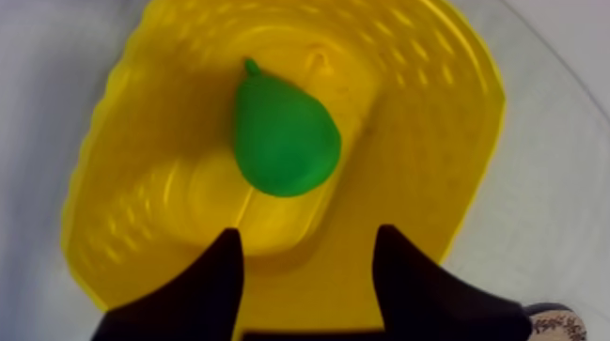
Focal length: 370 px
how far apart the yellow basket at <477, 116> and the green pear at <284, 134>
10.5cm.
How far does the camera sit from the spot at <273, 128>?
19.1cm.
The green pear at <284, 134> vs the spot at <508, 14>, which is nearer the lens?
The green pear at <284, 134>.
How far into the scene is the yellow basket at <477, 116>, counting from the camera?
17.7cm.
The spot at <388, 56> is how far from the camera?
21.7cm.
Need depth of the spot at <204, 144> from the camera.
24.4cm.
